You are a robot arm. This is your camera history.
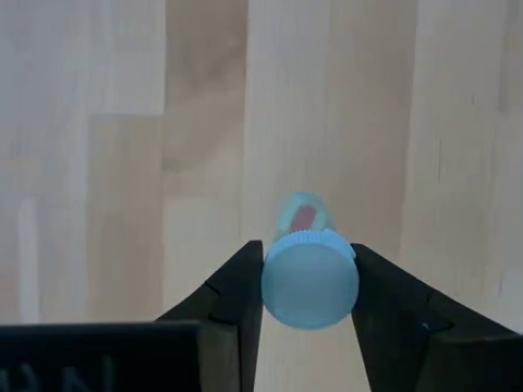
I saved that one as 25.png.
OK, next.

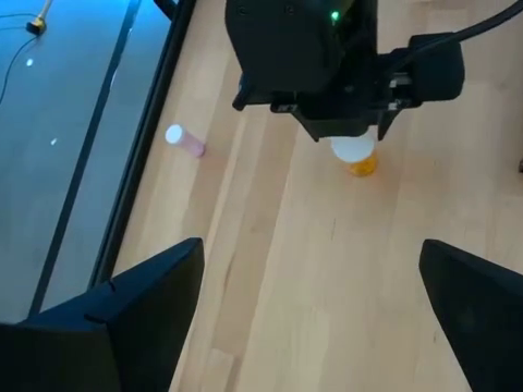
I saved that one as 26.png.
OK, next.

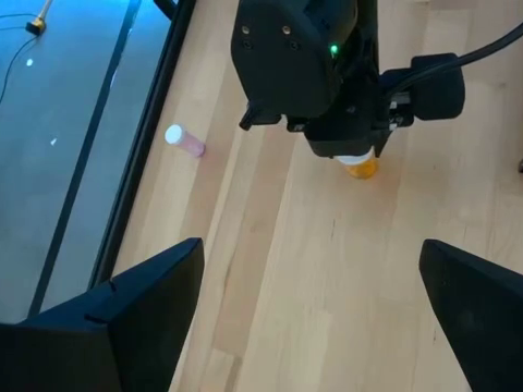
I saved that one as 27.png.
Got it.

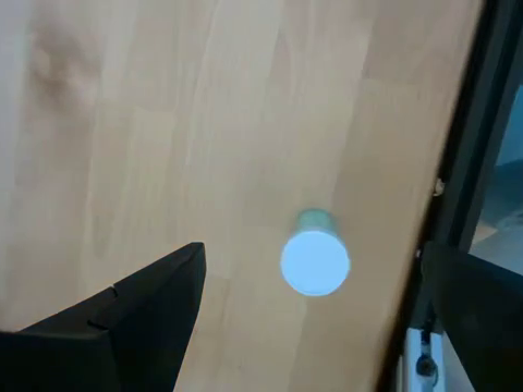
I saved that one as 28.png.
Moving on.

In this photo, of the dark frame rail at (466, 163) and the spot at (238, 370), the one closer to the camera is the dark frame rail at (466, 163).
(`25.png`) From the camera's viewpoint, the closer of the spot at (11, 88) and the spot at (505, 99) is the spot at (505, 99).
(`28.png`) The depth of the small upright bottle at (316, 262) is 13.5 cm.
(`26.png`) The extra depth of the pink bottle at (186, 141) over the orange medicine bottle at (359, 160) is 11.8 cm.
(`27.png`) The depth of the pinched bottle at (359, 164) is 38.1 cm.
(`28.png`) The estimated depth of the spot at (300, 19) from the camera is 18.4 cm.
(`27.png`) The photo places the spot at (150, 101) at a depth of 57.9 cm.
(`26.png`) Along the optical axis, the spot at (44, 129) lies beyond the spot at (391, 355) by 172.3 cm.
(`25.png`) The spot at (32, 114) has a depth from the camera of 22.1 cm.
